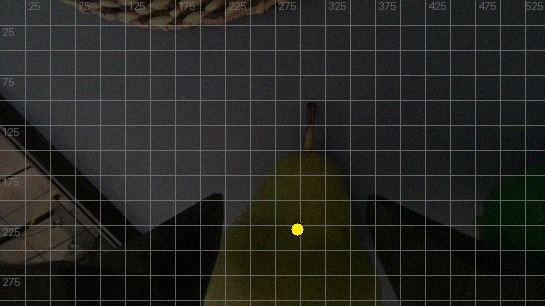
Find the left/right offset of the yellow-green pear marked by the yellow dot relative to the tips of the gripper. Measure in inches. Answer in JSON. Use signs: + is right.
{"right_in": -0.1}
